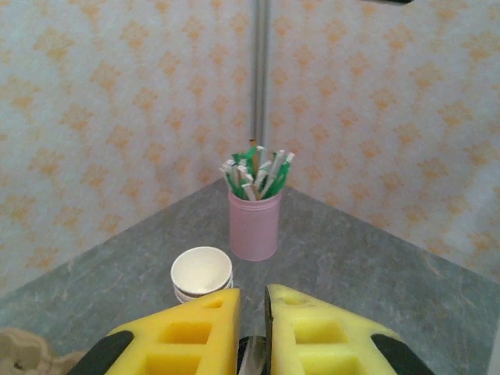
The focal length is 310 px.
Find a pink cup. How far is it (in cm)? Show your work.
Pixel: (254, 219)
Edge pixels: (230, 226), (278, 226)
Size in pixels = 278 − 230 = 48 px
Real size ≈ 9.9 cm
Depth = focal length × real size ÷ size in pixels = 310 × 9.9 ÷ 48 = 63.9 cm
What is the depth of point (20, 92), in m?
0.479
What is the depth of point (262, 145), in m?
0.961
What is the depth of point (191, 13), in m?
0.646
